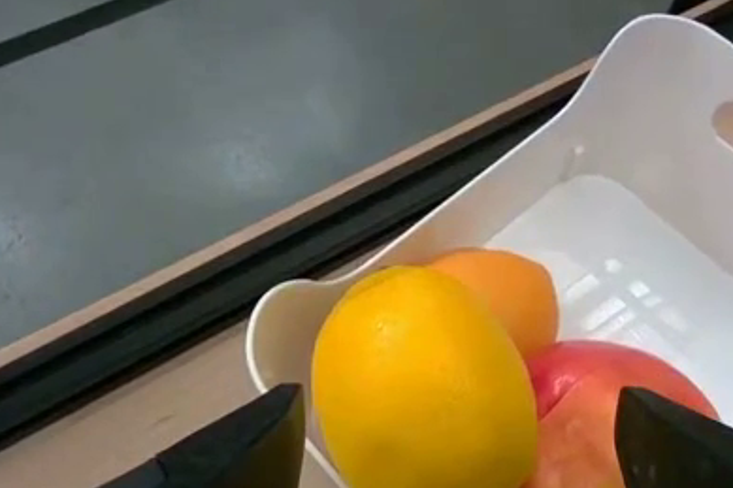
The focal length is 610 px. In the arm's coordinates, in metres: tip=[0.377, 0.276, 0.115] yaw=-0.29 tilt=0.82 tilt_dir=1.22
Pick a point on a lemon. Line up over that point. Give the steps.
Lemon: at (421, 406)
Spot straight below the gripper: (432, 453)
Offset right in the image ≈ -0.003 m
Offset up in the image ≈ 0.009 m
Image right, in the arm's axes = (cos(yaw), sin(yaw)) = (cos(-0.29), sin(-0.29)) = (0.958, -0.286)
Image up, in the arm's axes = (-sin(yaw), cos(yaw)) = (0.286, 0.958)
Move = offset right × image right + offset up × image up = -0.003 × (0.958, -0.286) + 0.009 × (0.286, 0.958) = (0.000, 0.009) m
New position = tip + move = (0.377, 0.276) + (0.000, 0.009) = (0.377, 0.285) m
Distance to move = √(0.000² + 0.009²) = 0.009 m
Already lined up (within 0.02 m)? 0.009 < 0.02, so yes
